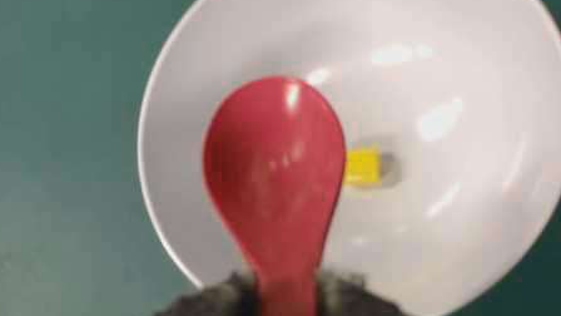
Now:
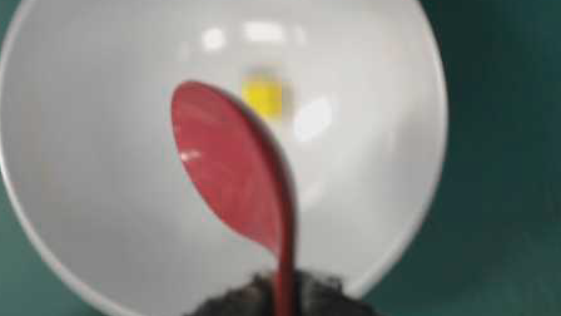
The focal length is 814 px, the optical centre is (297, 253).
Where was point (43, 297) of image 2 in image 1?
out of view
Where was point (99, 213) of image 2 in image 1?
[232, 263]
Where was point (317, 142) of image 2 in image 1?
[454, 219]
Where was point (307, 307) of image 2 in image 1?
on the gripper
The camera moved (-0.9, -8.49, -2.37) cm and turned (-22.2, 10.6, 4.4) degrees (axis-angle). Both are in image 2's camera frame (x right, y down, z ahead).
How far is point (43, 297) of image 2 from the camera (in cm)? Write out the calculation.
Same point in image 1: out of view, so can't triangulate
Depth ~ 34.1 cm
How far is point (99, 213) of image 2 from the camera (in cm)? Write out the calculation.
Same point in image 1: (232, 263)
Lens distortion: small
Without the rotation = (232, 263) rotated by (22.2, -10.6, -4.4) degrees = (52, -62)
Disparity in y = -62 - 213 = -275 px
Pixels from centre = -62 - 253 = -315 px
Depth = (focal length * move down - pixels from centre * move ahead) / disparity = (814 * (-8.49) - (-315) * (-2.37)) / (-275) = (-6910.86 - 746.55) / (-275) = -7657.41 / (-275) = 27.8 cm
